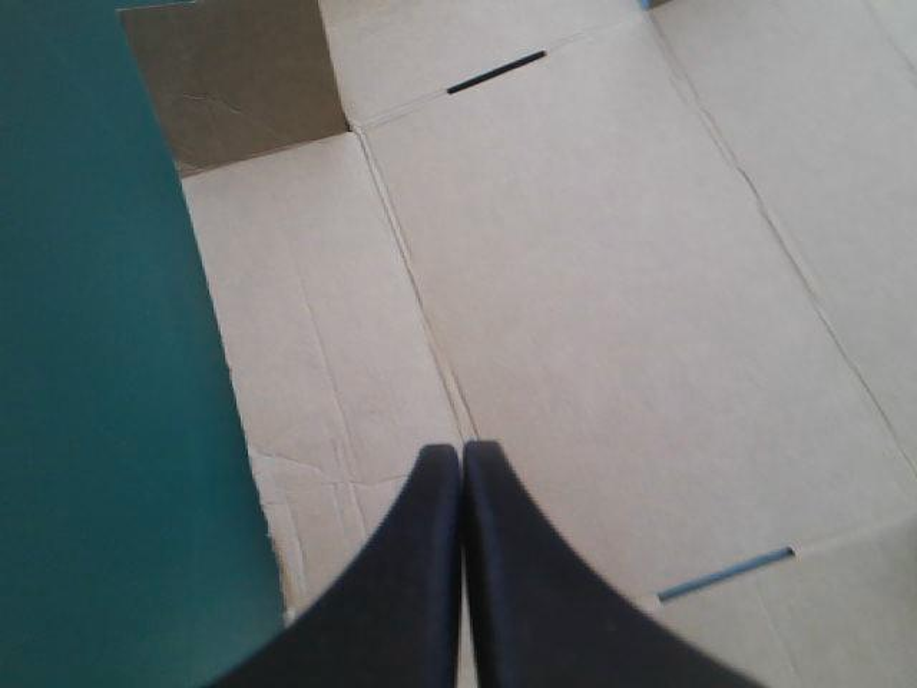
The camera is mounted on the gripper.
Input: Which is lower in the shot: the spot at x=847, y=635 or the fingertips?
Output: The spot at x=847, y=635.
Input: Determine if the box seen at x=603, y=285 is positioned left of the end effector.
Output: No.
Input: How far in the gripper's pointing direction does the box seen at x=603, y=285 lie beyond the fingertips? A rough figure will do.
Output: 9 inches.
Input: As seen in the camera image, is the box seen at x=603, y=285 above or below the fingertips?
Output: Above.
